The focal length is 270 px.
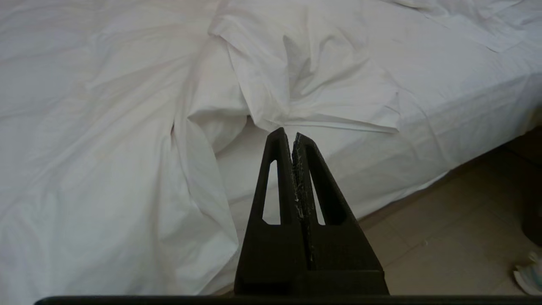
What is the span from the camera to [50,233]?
0.863 ft

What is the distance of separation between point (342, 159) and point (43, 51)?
0.76 metres

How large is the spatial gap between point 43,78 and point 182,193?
1.568ft

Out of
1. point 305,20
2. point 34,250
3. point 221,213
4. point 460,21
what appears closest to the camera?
point 34,250

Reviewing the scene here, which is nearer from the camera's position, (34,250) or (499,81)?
(34,250)

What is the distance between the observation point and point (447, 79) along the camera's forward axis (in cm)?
51.7

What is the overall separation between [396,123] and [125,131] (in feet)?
1.36

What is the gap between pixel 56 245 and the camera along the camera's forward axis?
258 mm

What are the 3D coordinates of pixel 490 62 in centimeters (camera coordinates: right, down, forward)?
(44.9, -18.8, 55.4)

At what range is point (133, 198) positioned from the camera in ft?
0.99

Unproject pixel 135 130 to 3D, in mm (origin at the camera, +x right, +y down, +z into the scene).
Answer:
(-179, -30, 357)

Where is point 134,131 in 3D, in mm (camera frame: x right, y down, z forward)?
(-181, -30, 358)

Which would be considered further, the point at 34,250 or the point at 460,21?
the point at 460,21

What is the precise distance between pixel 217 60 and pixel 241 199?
7.53 inches

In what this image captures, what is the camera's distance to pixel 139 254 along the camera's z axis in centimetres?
28.1

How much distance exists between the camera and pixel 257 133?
0.44 metres

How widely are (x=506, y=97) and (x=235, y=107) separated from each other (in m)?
0.56

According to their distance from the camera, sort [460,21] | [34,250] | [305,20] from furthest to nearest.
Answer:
1. [460,21]
2. [305,20]
3. [34,250]

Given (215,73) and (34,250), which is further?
(215,73)

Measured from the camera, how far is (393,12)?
685mm

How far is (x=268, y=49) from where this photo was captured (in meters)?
0.39

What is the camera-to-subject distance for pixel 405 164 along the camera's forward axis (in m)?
0.52

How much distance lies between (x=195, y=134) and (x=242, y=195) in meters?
0.11
